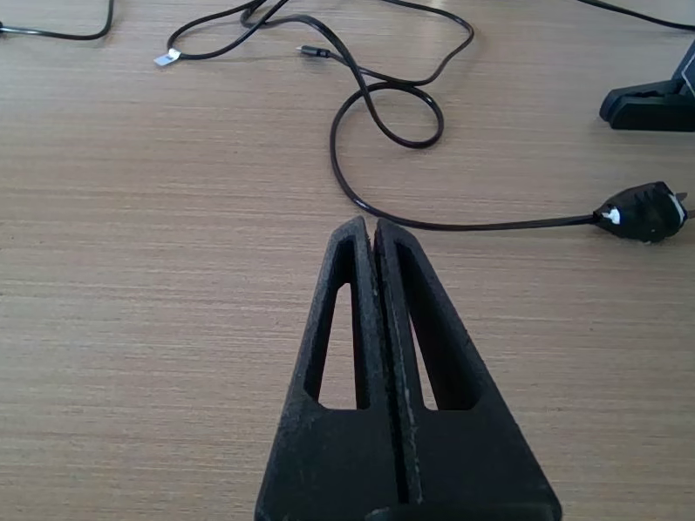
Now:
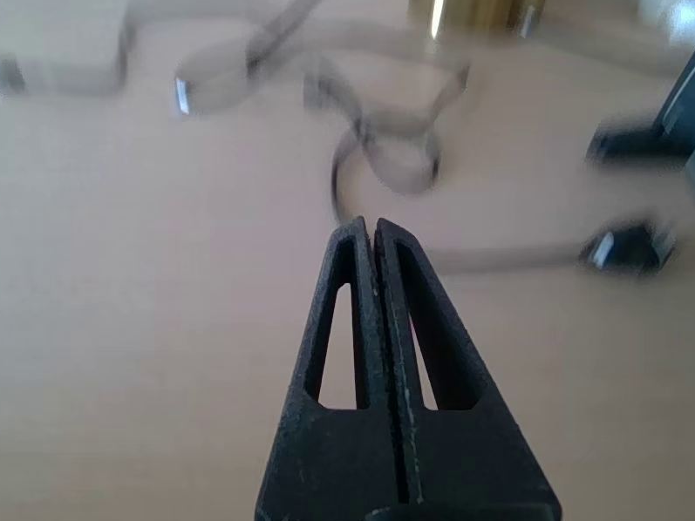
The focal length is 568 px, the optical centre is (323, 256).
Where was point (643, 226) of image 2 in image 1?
[656, 191]
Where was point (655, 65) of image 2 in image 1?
[668, 25]
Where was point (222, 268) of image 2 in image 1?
[214, 234]
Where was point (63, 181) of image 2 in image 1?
[45, 143]
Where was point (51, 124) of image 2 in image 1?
[33, 83]
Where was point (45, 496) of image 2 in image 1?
[27, 471]
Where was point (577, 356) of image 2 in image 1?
[586, 326]
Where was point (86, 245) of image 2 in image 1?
[70, 209]
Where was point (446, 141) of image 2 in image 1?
[450, 102]
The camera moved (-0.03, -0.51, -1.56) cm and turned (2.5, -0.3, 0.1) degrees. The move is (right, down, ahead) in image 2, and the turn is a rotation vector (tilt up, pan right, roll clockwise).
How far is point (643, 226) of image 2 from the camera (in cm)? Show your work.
Same point in image 1: (656, 191)
Lens distortion: small
Without the rotation = (656, 191) rotated by (-2.5, 0.3, -0.1) degrees = (659, 215)
Parallax in x = 659 − 643 = 16 px
Pixels from centre = 659 − 323 = 336 px
Depth = (focal length × move right − pixels from centre × move ahead) / parallax = (568 × (-0.03) − 336 × (-1.56)) / 16 = (-17.04 − (-524.16)) / 16 = 507.12 / 16 = 31.7 cm
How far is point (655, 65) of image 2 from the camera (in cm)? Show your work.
Same point in image 1: (668, 25)
Lens distortion: small
Without the rotation = (668, 25) rotated by (-2.5, 0.3, -0.1) degrees = (666, 52)
Parallax in y = 52 − 65 = -13 px
Pixels from centre = 52 − 256 = -204 px
Depth = (focal length × move down − pixels from centre × move ahead) / parallax = (568 × (-0.51) − (-204) × (-1.56)) / (-13) = (-289.68 − 318.24) / (-13) = -607.92 / (-13) = 46.8 cm
